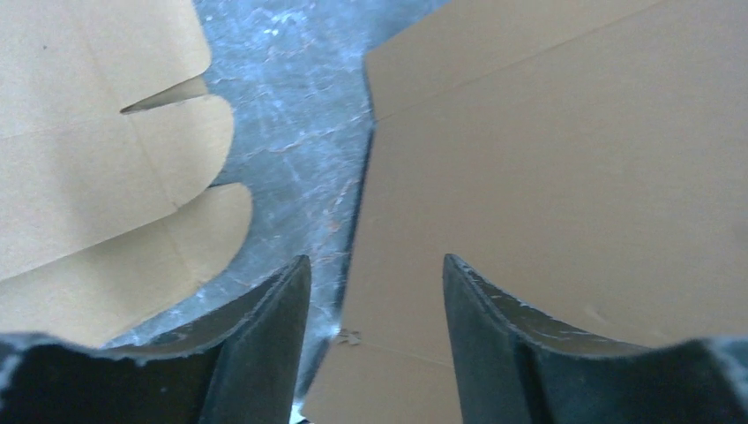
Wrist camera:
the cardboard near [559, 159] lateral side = right
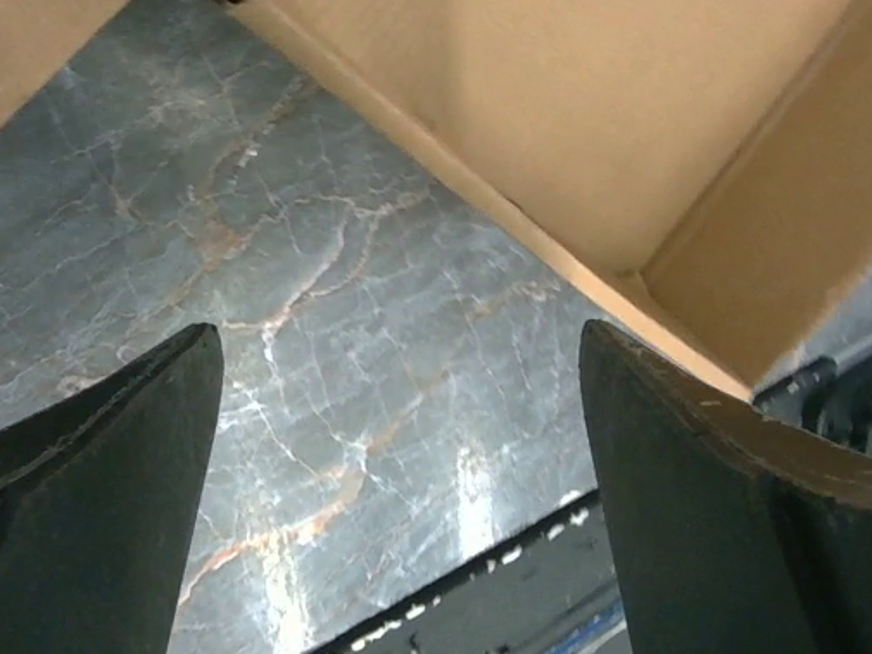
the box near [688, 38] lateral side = right
